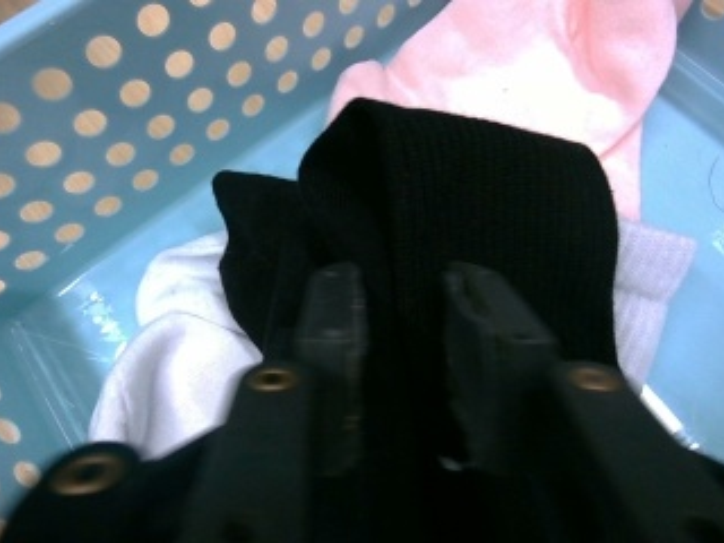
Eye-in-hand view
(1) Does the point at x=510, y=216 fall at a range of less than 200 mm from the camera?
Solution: yes
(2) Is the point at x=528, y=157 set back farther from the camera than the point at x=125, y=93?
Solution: no
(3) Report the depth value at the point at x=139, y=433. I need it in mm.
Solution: 143 mm
